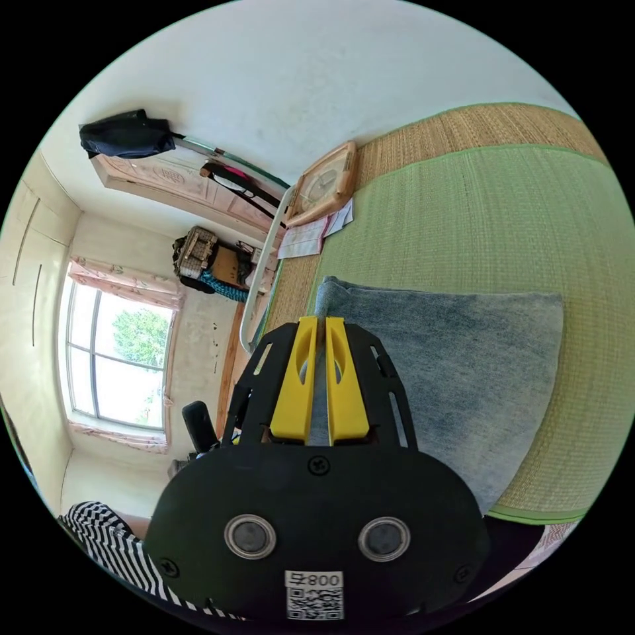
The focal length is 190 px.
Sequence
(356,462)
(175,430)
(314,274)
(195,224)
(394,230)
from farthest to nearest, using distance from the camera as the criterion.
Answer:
(175,430)
(195,224)
(314,274)
(394,230)
(356,462)

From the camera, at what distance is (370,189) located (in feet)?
1.501

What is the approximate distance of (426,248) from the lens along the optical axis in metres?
0.314

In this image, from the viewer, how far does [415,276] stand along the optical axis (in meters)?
0.324

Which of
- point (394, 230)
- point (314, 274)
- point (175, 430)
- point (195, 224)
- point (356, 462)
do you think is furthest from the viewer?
point (175, 430)

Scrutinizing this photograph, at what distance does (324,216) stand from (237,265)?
5.453 ft

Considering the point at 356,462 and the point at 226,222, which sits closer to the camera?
the point at 356,462

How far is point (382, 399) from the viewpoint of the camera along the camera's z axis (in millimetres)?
68

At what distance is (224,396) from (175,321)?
4.340 ft

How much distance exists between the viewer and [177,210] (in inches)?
47.52

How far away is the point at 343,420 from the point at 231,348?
2845 mm

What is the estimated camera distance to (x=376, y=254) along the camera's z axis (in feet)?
1.330

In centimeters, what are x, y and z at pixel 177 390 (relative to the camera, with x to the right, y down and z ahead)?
(-207.6, 99.4, 211.1)

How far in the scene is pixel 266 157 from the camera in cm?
67.5

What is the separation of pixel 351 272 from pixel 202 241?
1801mm

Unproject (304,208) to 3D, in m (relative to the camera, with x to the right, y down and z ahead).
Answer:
(-0.064, -0.441, 0.643)

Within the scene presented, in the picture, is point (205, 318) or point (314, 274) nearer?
point (314, 274)

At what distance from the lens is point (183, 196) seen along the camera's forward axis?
1.130 meters

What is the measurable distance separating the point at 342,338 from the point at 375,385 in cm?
3.3

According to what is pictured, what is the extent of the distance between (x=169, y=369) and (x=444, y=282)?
3.019 metres

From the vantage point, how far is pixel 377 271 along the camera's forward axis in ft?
1.299

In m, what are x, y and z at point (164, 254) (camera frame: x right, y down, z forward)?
(-2.006, -0.854, 1.787)

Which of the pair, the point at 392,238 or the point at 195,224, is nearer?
the point at 392,238
